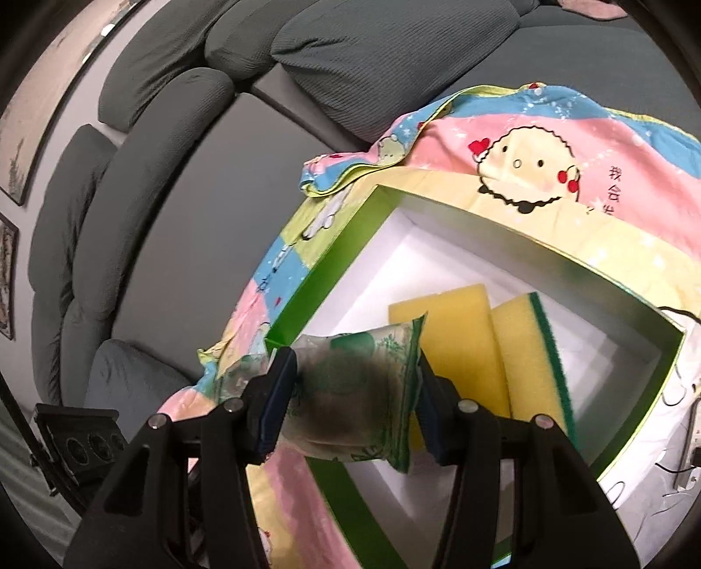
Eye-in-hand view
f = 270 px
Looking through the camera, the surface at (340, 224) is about 0.428 meters away.
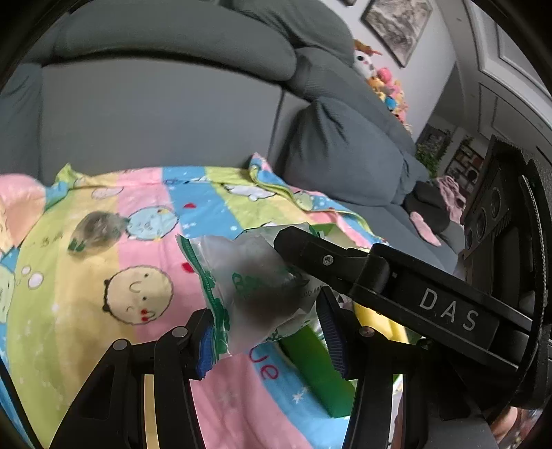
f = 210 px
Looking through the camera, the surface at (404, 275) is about 0.066 meters away.
